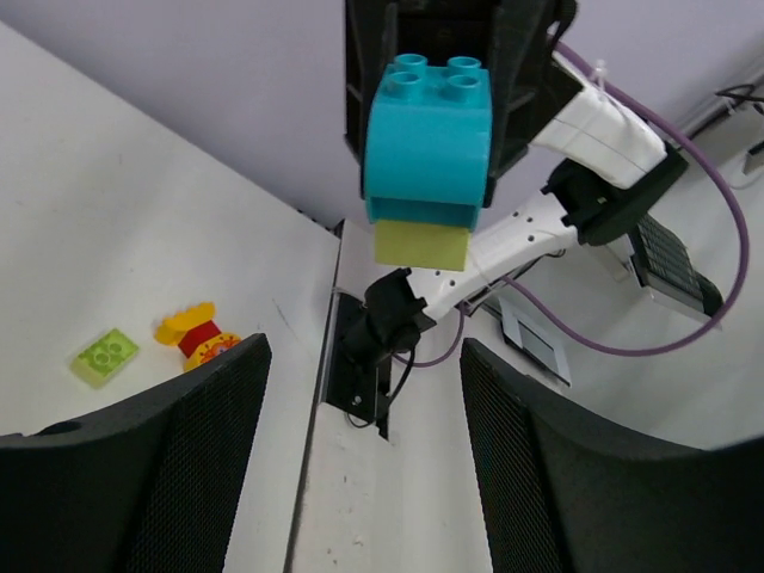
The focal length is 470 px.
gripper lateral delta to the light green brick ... 0.8 inches to the right
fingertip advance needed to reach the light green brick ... 1.2 inches
